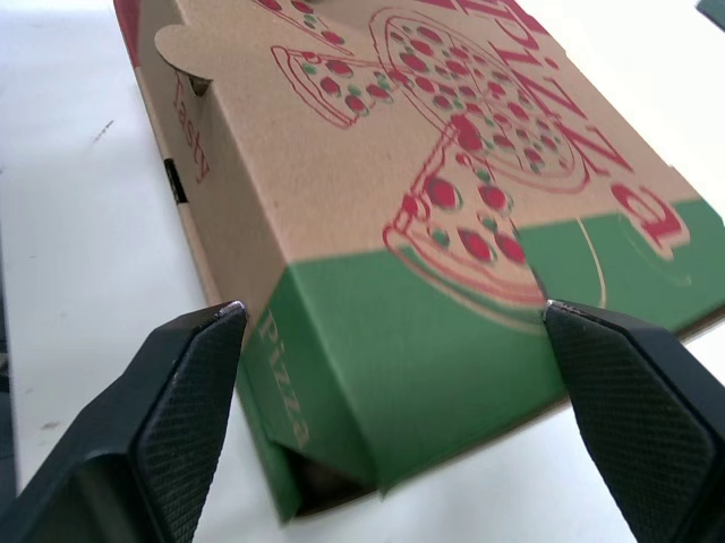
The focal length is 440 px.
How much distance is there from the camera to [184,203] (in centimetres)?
14.3

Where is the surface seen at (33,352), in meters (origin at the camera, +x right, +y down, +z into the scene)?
(-0.113, 0.027, 0.151)

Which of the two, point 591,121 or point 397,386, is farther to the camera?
point 591,121

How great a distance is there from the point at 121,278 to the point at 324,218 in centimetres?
11.4

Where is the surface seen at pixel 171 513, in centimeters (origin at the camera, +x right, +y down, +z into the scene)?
(-2.7, 3.5, 6.4)

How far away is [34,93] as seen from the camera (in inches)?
8.38

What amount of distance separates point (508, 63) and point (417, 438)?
0.184 metres

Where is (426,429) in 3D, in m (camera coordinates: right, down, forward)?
(0.012, 0.029, 0.081)

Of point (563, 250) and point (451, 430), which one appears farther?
point (563, 250)

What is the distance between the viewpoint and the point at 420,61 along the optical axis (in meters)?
0.165

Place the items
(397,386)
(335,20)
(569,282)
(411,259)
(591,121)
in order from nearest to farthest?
(397,386) → (411,259) → (569,282) → (335,20) → (591,121)

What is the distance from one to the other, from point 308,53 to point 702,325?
0.533 ft

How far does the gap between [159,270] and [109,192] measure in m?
0.047

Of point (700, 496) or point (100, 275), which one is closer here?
point (700, 496)

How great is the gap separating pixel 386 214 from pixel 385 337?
1.34 inches

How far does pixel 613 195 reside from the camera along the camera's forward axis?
166 millimetres

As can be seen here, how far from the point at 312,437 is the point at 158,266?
0.382ft

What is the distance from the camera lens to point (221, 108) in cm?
10.1

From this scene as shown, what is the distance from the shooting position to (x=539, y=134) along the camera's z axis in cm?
17.2

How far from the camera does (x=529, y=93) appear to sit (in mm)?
190

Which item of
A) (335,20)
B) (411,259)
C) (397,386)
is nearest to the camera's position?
(397,386)

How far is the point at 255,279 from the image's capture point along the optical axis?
0.327 feet

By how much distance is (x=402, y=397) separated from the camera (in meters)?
0.082
